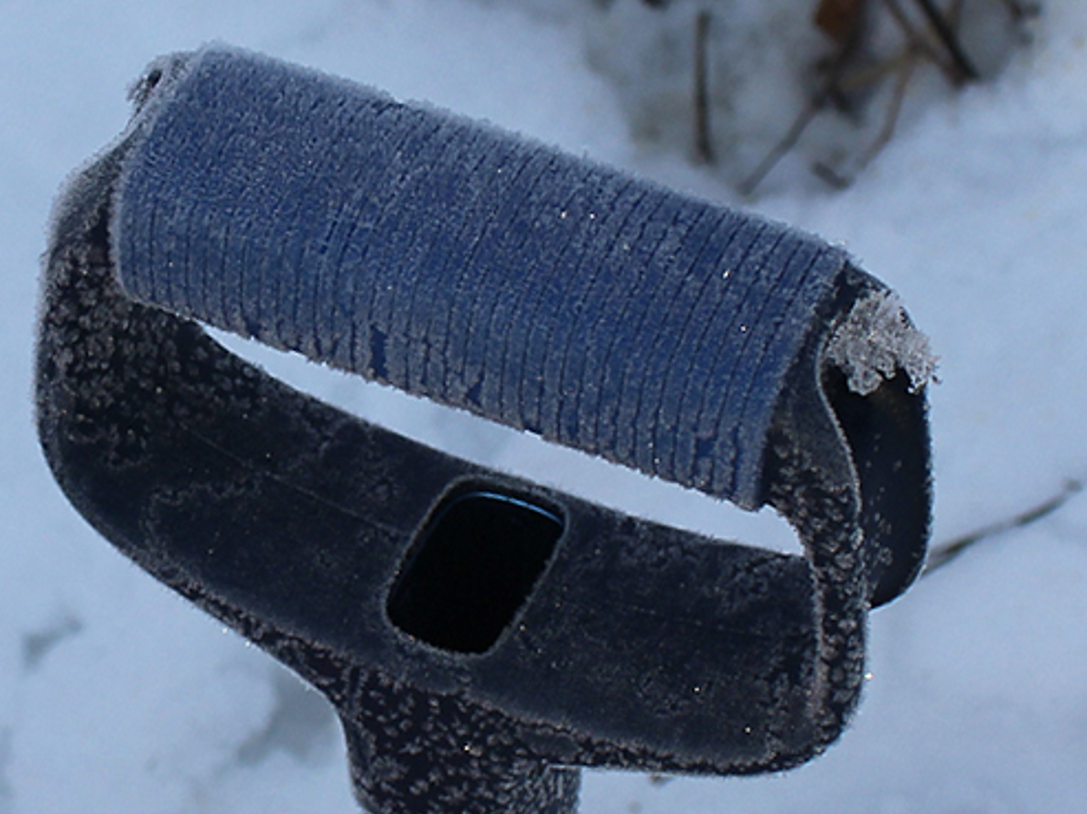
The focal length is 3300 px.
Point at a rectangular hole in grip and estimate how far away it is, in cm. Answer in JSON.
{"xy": [472, 570], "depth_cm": 50.6}
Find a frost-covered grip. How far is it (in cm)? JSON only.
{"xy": [470, 265], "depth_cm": 44.3}
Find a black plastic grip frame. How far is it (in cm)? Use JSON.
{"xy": [382, 512], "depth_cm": 49.9}
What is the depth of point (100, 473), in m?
0.492
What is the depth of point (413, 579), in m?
0.501
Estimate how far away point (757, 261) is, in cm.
43.7
